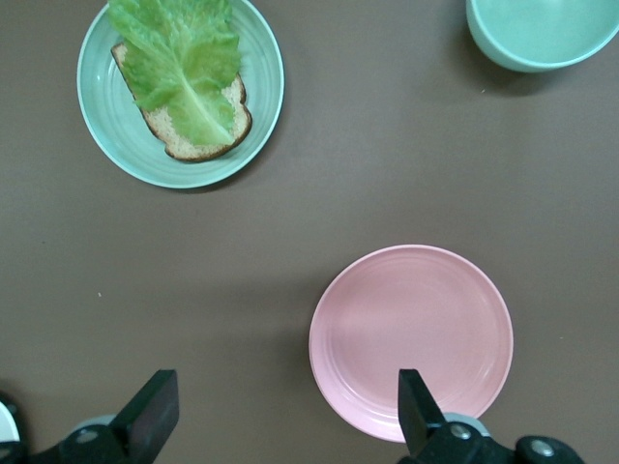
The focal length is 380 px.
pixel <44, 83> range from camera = 0.389 m
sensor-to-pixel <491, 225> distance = 0.379 m
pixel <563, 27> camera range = 0.346 m
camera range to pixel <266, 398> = 0.399 m
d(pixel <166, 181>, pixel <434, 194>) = 0.269 m
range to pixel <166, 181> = 0.372 m
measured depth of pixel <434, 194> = 0.380 m
